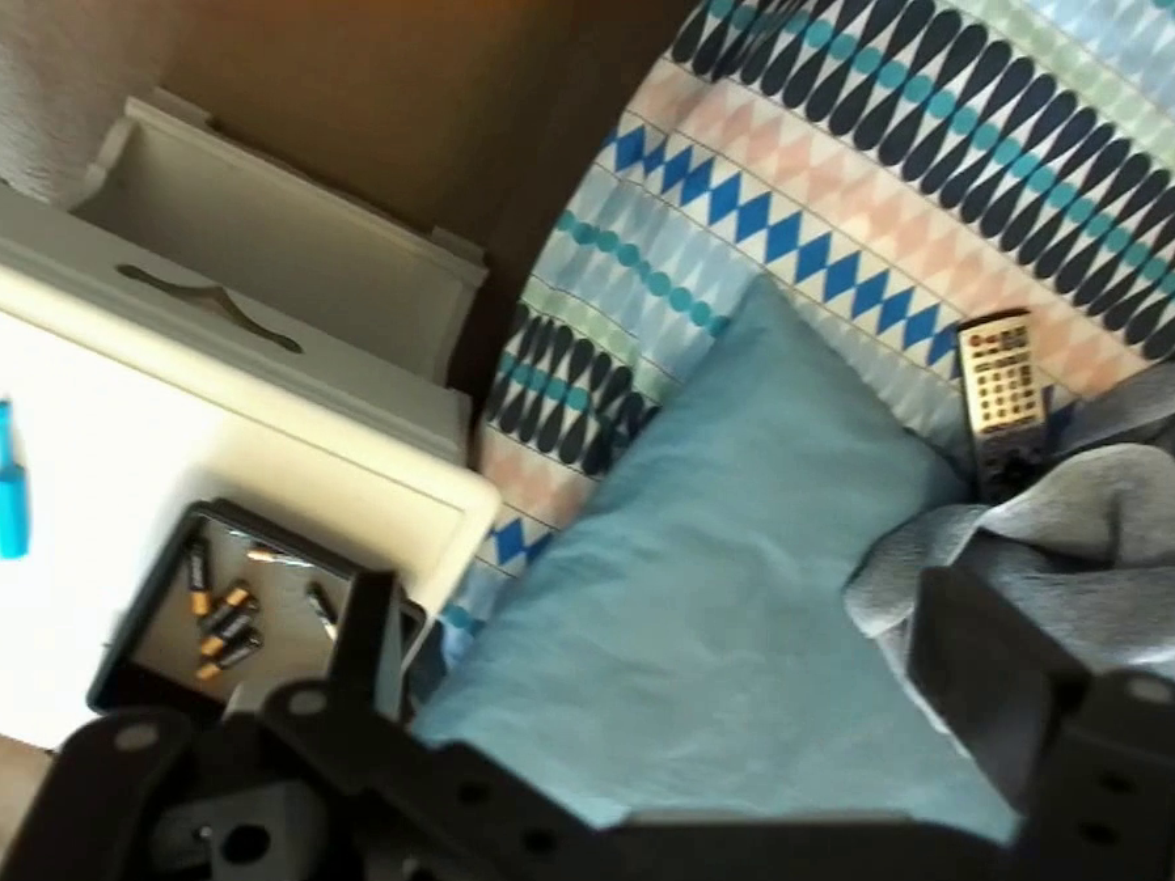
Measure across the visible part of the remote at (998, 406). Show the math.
True size ≈ 5.4 cm
Edge pixels: (968, 411), (1043, 400)
Apparent size = sqrt((1043 - 968)^2 + (411 - 400)^2) = 76 px
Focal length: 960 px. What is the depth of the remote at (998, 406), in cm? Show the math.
Depth = focal length * true size / apparent size = 960 * 5.4 / 76 = 68.2 cm
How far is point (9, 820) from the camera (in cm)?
160.7
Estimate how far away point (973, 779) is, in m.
0.74
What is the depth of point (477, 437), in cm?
77.7
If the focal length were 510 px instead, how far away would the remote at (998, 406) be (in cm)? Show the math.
Depth = focal length * true size / apparent size = 510 * 5.4 / 76 = 36.2 cm
